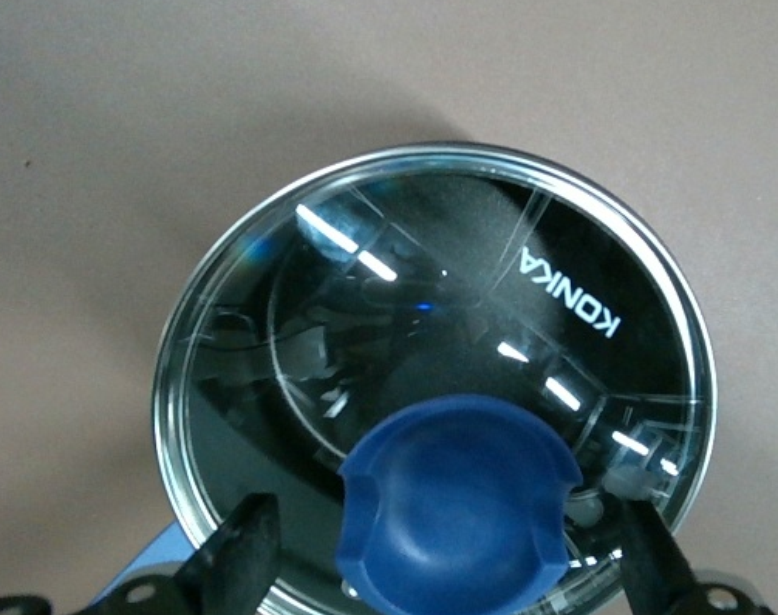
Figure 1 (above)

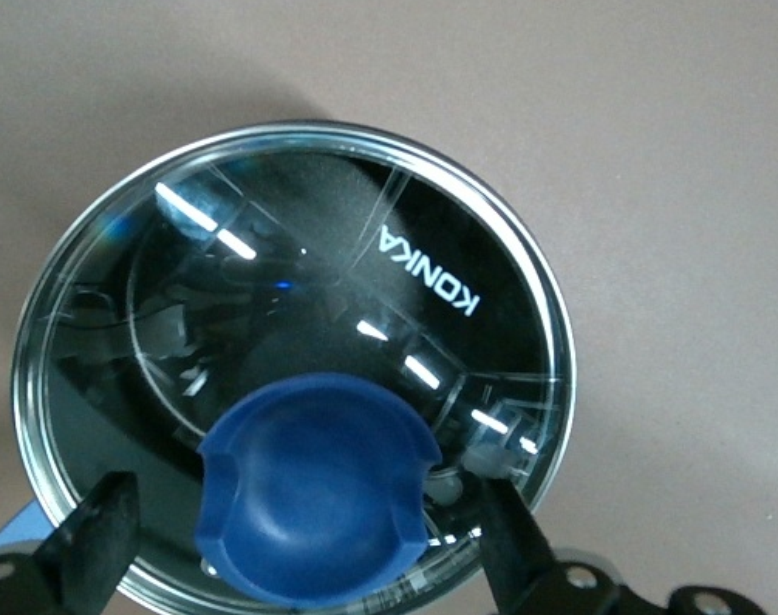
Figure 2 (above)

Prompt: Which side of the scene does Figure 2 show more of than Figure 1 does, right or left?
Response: right

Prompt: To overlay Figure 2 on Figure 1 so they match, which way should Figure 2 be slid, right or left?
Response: right

